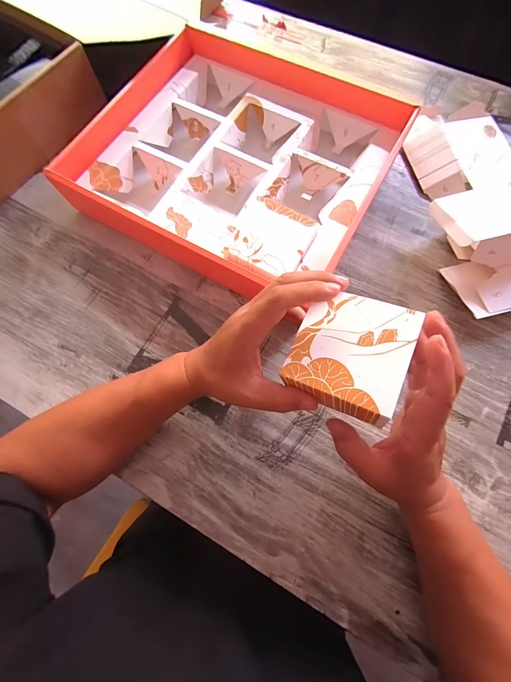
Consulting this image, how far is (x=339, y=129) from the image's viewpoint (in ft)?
1.394

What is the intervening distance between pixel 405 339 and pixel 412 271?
0.727ft

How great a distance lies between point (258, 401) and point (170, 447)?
159mm

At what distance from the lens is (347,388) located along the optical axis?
20.8 cm

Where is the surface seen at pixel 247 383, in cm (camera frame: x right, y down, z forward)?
(-0.6, 3.6, 23.9)

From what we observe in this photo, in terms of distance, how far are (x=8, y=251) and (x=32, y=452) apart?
31.4 centimetres

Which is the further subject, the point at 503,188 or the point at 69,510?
the point at 69,510

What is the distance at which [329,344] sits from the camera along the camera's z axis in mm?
224

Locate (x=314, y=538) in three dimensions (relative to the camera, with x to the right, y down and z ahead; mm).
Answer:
(63, 211, 306)

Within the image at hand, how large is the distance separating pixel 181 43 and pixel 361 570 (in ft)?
2.418

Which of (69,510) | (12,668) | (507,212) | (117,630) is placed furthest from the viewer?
(69,510)

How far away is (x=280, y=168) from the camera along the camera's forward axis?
0.388 m

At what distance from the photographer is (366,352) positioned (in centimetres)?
21.4

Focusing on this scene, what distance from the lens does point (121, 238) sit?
1.333 ft

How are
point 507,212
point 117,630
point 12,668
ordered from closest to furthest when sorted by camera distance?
point 12,668
point 117,630
point 507,212

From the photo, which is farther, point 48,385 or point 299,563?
point 48,385

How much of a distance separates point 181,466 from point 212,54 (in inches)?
23.66

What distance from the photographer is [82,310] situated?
382mm

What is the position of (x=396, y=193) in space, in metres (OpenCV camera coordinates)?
(0.208, -0.217, 0.422)

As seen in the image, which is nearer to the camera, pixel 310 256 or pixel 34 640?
pixel 34 640

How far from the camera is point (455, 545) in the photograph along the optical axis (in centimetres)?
24.0

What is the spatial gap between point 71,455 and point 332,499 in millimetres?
268

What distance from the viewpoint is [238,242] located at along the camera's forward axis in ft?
1.113
